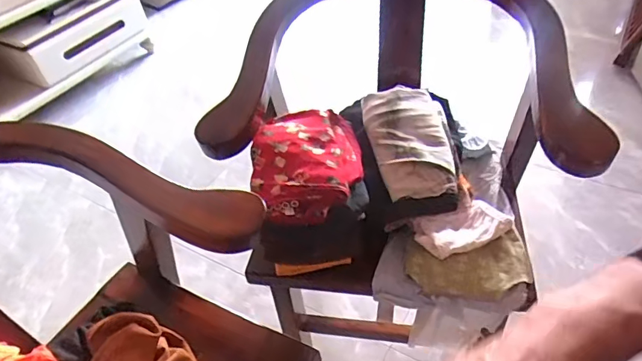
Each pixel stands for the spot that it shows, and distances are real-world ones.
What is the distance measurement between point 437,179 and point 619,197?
38.43 inches

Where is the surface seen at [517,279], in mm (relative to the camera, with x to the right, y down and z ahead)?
(308, 156, 732)

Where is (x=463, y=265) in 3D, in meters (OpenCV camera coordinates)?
(0.225, 0.135, 0.735)

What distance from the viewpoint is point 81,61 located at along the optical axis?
82.06 inches

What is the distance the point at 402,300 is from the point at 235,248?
297mm

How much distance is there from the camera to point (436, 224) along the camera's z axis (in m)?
0.782

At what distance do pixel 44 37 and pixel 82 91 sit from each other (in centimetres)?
29.2

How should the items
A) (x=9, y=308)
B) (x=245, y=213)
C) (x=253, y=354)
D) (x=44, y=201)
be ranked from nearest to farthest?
(x=245, y=213) < (x=253, y=354) < (x=9, y=308) < (x=44, y=201)

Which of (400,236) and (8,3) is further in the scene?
(8,3)

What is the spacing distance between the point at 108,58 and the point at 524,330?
2.231m

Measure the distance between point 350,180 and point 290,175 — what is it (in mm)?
93

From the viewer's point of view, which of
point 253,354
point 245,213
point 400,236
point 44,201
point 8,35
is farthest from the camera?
point 8,35

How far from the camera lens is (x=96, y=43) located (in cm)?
209.7

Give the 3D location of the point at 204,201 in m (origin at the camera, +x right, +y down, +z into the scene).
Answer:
(-0.151, 0.027, 0.603)

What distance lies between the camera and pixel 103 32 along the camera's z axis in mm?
2110

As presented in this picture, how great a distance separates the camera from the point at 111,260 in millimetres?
1397

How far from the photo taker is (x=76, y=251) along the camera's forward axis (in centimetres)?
146.8

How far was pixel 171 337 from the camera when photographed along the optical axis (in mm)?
697

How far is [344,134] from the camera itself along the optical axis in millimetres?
816

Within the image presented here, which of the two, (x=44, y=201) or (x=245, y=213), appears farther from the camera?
(x=44, y=201)

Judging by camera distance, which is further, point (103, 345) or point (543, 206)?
point (543, 206)

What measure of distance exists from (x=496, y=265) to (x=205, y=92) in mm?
1586

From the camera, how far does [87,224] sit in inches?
60.81
